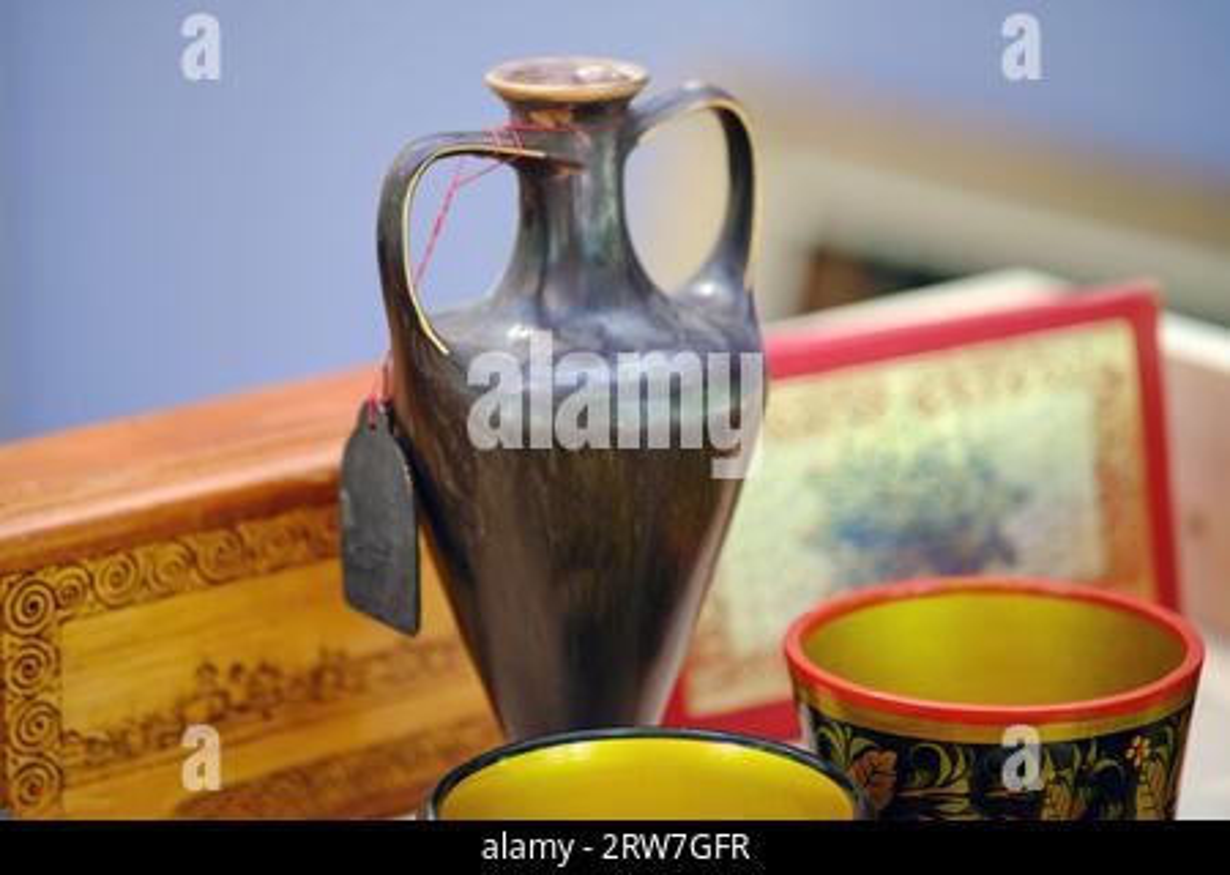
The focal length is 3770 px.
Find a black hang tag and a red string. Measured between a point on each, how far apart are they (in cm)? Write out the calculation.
Black hang tag: at (378, 523), depth ≈ 130.9 cm
Red string: at (438, 231), depth ≈ 133.3 cm
Difference in the image plane ≈ 10.5 cm
Depth difference = 133.3 − 130.9 = 2.4 cm
Total distance = √(difference in the image plane² + depth difference²) = √(10.5² + 2.4²) = 10.8 cm
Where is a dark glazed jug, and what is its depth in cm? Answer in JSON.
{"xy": [564, 507], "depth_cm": 126.8}
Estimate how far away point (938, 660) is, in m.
1.312
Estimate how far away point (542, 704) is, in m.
1.315
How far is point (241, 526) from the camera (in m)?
1.364
